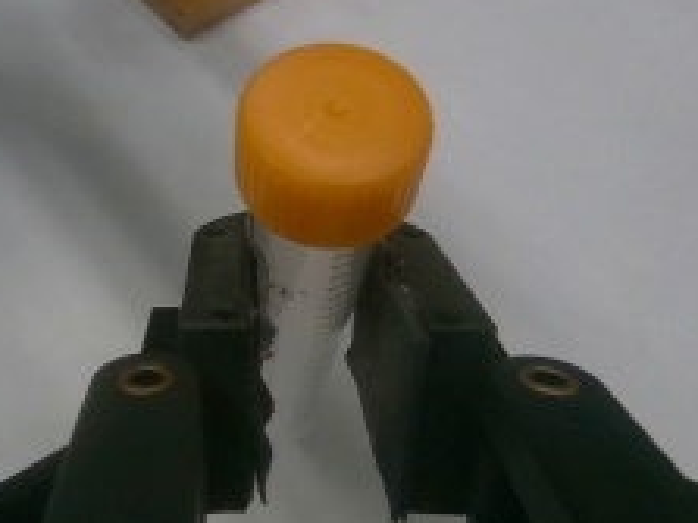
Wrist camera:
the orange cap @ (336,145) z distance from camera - 6.6 cm
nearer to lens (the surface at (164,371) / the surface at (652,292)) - the surface at (164,371)
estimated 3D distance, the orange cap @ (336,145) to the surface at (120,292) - 17.5 cm
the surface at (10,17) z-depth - 28.1 cm
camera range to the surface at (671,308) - 25.0 cm
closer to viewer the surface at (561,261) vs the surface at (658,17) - the surface at (561,261)
